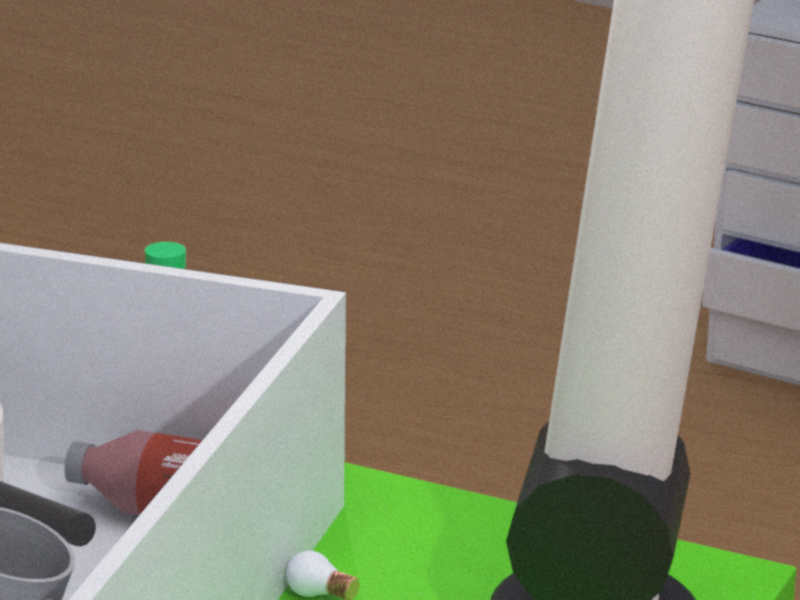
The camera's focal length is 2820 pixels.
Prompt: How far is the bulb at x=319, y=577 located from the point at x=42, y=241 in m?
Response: ~2.3 m.

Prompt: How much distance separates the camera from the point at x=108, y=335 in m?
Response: ~2.0 m.

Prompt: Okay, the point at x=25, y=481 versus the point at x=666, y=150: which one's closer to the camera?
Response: The point at x=666, y=150.

